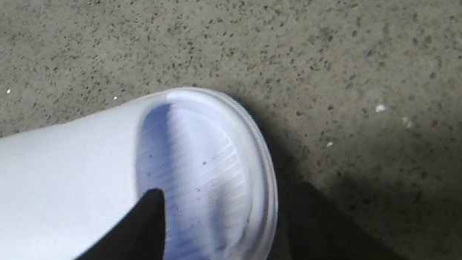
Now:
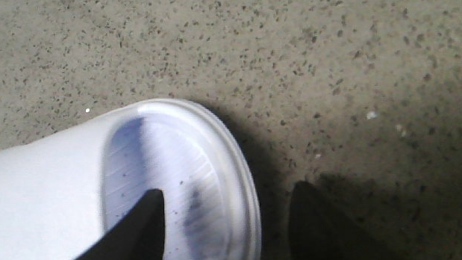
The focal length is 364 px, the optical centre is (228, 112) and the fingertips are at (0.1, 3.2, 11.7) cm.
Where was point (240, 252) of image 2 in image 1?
[259, 223]
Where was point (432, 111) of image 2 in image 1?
[436, 106]
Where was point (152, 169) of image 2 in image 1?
[177, 150]
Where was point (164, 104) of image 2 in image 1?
[191, 91]
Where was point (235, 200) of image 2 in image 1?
[255, 179]
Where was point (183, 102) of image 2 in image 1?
[209, 91]
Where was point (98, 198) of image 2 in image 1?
[133, 170]
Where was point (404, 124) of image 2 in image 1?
[410, 116]
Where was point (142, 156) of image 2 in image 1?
[169, 139]
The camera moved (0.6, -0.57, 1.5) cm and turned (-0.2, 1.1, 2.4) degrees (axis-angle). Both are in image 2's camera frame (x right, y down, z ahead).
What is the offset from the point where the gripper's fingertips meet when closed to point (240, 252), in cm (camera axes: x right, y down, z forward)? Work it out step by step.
Same point in image 1: (259, 223)
Lens distortion: small
With the camera's turn undone = (259, 223) rotated by (0.2, -1.1, -2.4) degrees = (257, 220)
Parallax in y = 220 - 252 = -32 px
Pixels from centre = 220 - 112 = 108 px
Depth = (focal length * move down - pixels from centre * move ahead) / parallax = (364 * (-0.57) - 108 * 1.5) / (-32) = (-207.48 - 162) / (-32) = -369.48 / (-32) = 11.5 cm
Right of the camera = (x - centre x) * depth / focal length = (240 - 228) * 11.5 / 364 = 0.4 cm
Down from the camera = (y - centre y) * depth / focal length = (252 - 112) * 11.5 / 364 = 4.4 cm
Offset = (right, down, depth) - fingertips = (0.4, 4.4, 11.5) - (0.1, 3.2, 11.7) = (0.3, 1.2, -0.2) cm
Between the fingers? maybe
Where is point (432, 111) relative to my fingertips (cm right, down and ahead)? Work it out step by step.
Same point in image 1: (436, 106)
Lens distortion: small
With the camera's turn undone = (436, 106) rotated by (0.2, -1.1, -2.4) degrees = (426, 96)
Parallax in y = 96 - 111 = -15 px
Pixels from centre = 96 - 112 = -16 px
Depth = (focal length * move down - pixels from centre * move ahead) / parallax = (364 * (-0.57) - (-16) * 1.5) / (-15) = (-207.48 - (-24)) / (-15) = -183.48 / (-15) = 12.2 cm
Right of the camera = (x - centre x) * depth / focal length = (432 - 228) * 12.2 / 364 = 6.8 cm
Down from the camera = (y - centre y) * depth / focal length = (111 - 112) * 12.2 / 364 = 0.0 cm
Offset = (right, down, depth) - fingertips = (6.8, 0.0, 12.2) - (0.1, 3.2, 11.7) = (6.7, -3.2, 0.5) cm
Between the fingers? no
